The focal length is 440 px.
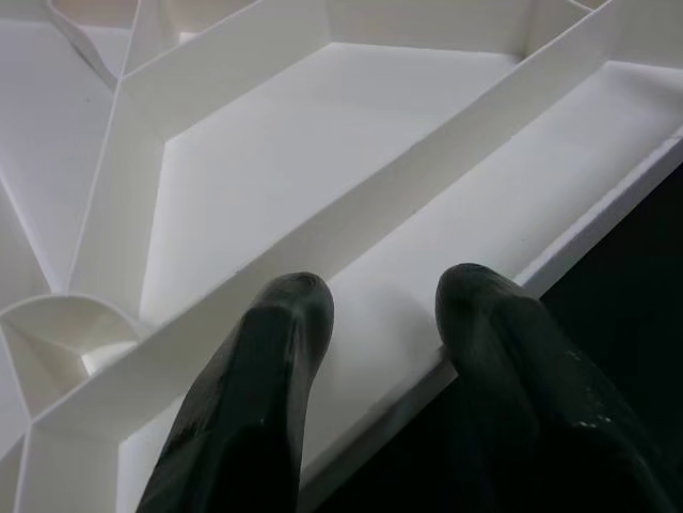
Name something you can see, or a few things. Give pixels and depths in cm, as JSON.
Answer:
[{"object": "tabletop", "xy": [352, 203], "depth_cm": 13.0}]

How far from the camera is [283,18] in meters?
0.224

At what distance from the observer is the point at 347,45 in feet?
0.785

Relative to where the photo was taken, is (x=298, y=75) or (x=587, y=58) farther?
(x=298, y=75)

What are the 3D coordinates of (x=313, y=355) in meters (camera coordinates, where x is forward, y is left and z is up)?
(0.084, 0.006, -0.019)

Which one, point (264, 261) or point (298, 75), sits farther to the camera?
point (298, 75)

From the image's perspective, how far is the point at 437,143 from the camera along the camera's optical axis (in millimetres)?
140

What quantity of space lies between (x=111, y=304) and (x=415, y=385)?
8.8 centimetres

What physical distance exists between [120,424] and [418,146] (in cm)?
11.6

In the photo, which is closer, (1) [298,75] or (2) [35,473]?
(2) [35,473]

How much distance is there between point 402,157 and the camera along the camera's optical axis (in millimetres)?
133

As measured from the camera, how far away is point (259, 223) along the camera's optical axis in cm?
17.2

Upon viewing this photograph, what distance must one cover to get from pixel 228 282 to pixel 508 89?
4.44 inches

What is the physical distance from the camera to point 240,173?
0.194m

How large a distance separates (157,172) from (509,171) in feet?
0.505

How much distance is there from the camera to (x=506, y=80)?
0.147 metres

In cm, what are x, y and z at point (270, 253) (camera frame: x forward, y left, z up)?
(12.1, 2.1, 0.0)

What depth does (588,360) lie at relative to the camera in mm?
64
